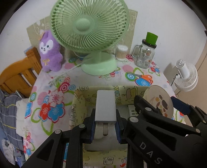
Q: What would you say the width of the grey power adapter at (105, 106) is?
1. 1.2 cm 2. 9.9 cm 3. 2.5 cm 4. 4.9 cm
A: 3
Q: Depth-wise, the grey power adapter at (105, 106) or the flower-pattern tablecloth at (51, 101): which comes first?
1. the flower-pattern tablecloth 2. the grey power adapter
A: 2
